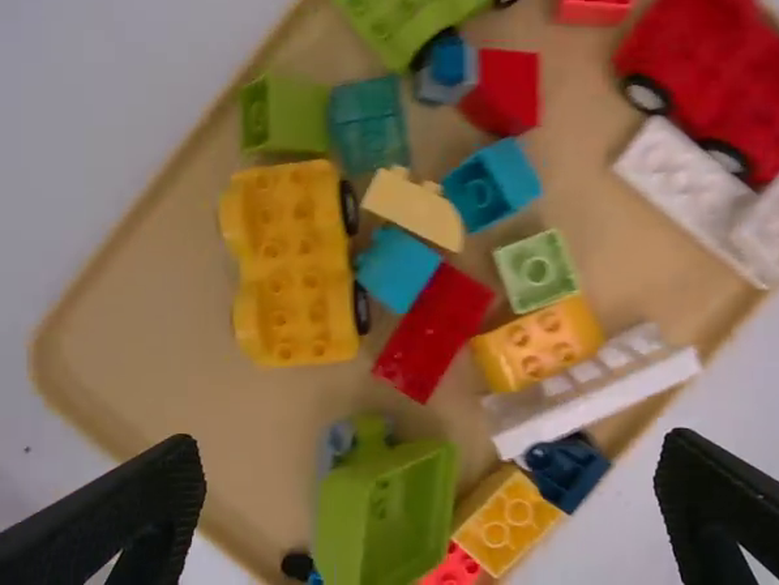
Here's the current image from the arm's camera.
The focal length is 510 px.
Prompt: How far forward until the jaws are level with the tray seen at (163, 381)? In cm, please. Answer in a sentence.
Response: The along-axis distance from the fingertips to the tray seen at (163, 381) works out to 14.8cm.

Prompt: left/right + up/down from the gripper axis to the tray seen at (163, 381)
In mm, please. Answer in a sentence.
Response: The alignment correction needed for the tray seen at (163, 381) in gripper coordinates is 142mm left and 97mm down.

